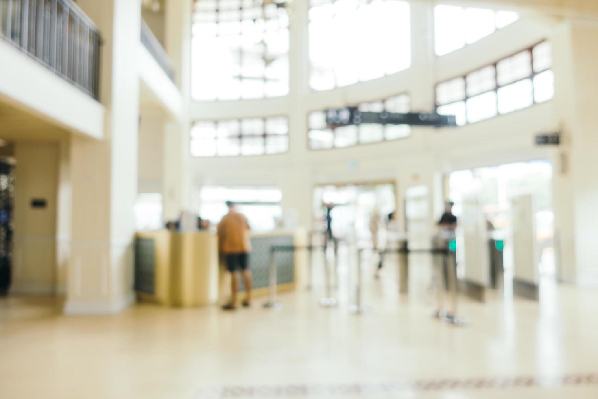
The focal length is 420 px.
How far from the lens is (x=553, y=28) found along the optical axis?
8688mm

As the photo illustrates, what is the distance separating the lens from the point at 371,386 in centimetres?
329

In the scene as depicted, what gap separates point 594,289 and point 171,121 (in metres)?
12.4

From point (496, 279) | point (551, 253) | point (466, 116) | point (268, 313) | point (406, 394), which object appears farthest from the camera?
point (466, 116)

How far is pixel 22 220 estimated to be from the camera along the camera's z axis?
8.22 meters

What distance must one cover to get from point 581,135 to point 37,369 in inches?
376

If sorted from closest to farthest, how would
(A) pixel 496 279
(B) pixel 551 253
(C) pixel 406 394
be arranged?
1. (C) pixel 406 394
2. (A) pixel 496 279
3. (B) pixel 551 253

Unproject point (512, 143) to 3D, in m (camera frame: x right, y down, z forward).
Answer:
(5.08, -1.32, 10.02)

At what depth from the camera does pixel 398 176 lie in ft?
43.7

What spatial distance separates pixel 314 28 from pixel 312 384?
1444cm

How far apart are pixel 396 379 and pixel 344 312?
275 cm

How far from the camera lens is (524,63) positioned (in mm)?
9859

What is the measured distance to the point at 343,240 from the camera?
1217 cm

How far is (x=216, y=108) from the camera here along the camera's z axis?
50.5ft

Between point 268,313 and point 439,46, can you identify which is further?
point 439,46

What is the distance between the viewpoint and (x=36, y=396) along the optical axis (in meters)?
3.15

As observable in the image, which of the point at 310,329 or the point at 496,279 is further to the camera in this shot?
the point at 496,279

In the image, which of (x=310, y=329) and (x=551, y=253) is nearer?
(x=310, y=329)

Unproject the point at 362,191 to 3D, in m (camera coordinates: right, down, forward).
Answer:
(2.22, -0.26, 14.76)

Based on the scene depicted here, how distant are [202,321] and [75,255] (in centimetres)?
236

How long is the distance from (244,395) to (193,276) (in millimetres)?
3694

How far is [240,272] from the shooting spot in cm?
697

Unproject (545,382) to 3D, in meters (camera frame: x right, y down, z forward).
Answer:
(1.94, 1.44, 3.32)
